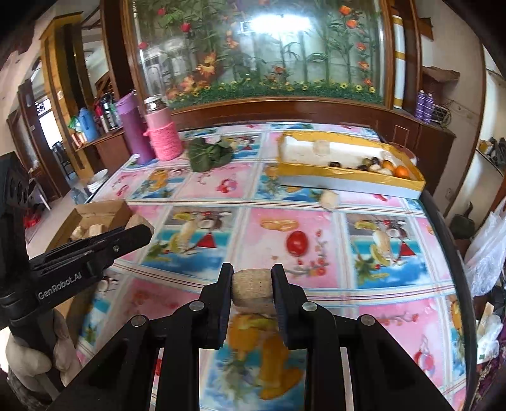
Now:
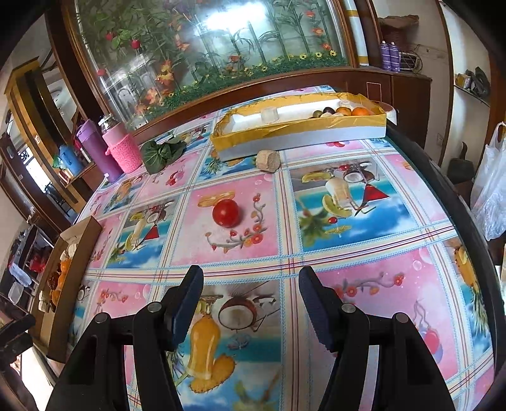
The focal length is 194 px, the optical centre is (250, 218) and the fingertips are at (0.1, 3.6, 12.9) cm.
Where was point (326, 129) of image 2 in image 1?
[377, 183]
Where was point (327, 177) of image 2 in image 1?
[374, 228]
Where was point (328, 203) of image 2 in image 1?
[375, 252]
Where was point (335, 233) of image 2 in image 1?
[379, 277]
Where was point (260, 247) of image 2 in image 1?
[324, 279]
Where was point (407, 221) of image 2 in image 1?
[425, 276]
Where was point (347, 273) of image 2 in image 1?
[385, 309]
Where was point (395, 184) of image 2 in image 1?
[421, 245]
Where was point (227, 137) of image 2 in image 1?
[295, 166]
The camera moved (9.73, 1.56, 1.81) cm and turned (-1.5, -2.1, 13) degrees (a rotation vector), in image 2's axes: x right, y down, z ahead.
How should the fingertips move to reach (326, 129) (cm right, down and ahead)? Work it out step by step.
Same point in image 1: (377, 183)
Lens distortion: too large to triangulate
Depth ≈ 25.0 cm
Right of the camera ≈ 11.3 cm
Down from the camera ≈ -13.2 cm
From the fingertips = (right, down, depth) - fingertips = (11.3, -13.2, 25.0) - (0.1, 3.6, 12.9) = (11.2, -16.8, 12.1) cm
Between the fingers? no
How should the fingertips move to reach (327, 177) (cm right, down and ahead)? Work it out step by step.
Same point in image 1: (374, 228)
Lens distortion: too large to triangulate
Depth ≈ 22.2 cm
Right of the camera ≈ 9.5 cm
Down from the camera ≈ -5.0 cm
From the fingertips = (right, down, depth) - fingertips = (9.5, -5.0, 22.2) - (0.1, 3.6, 12.9) = (9.4, -8.6, 9.3) cm
Between the fingers? no
